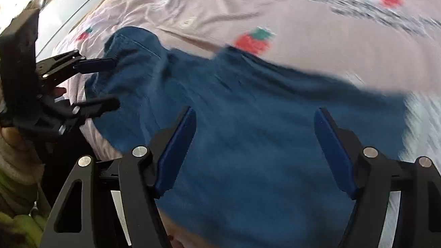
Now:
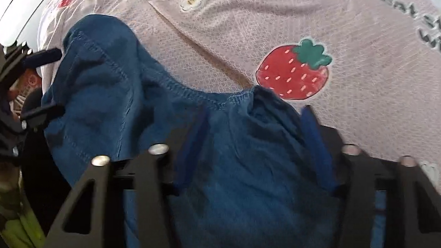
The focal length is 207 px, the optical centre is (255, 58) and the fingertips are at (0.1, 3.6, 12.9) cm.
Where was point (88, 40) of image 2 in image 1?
[126, 38]
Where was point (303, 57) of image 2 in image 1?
[256, 36]
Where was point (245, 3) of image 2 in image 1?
[221, 17]
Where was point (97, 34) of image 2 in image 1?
[132, 35]
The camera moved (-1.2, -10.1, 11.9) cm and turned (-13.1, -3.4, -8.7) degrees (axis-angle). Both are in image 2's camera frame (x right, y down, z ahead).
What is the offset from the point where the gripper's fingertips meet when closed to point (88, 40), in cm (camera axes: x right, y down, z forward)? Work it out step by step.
Match in image 1: (126, 38)
Lens distortion: too large to triangulate
Depth by eye ≈ 14.8 cm
Right of the camera ≈ -15.8 cm
Down from the camera ≈ -1.7 cm
From the fingertips = (right, down, depth) − fingertips = (-15.8, -1.7, 14.8) − (0.1, 3.6, 12.9) = (-15.9, -5.3, 1.9) cm
Would the fingertips close on that exact spot? no
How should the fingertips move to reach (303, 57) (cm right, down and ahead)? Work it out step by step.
Match in image 1: (256, 36)
Lens distortion: small
Without the rotation = (256, 36) rotated by (13.1, 3.4, 8.7) degrees = (276, -12)
Shift in y = -12 − 57 = -69 px
Pixels from centre = -12 − 58 = -70 px
Depth = (focal length × move down − pixels from centre × move ahead) ÷ shift = (207 × (-10.1) − (-70) × 11.9) ÷ (-69) = (-2090.7 − (-833)) ÷ (-69) = -1257.7 ÷ (-69) = 18.2 cm
Right of the camera ≈ 4.4 cm
Down from the camera ≈ -0.2 cm
From the fingertips = (right, down, depth) − fingertips = (4.4, -0.2, 18.2) − (0.1, 3.6, 12.9) = (4.3, -3.8, 5.3) cm
Would the fingertips close on that exact spot? no
